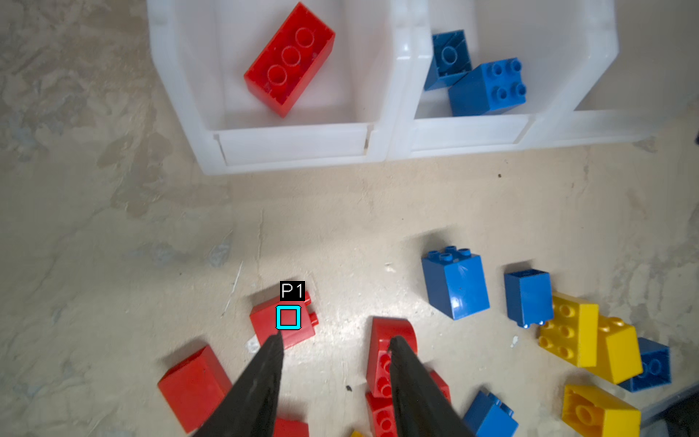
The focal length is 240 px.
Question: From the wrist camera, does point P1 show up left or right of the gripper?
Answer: left

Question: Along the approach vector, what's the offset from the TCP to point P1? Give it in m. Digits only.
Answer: 0.063

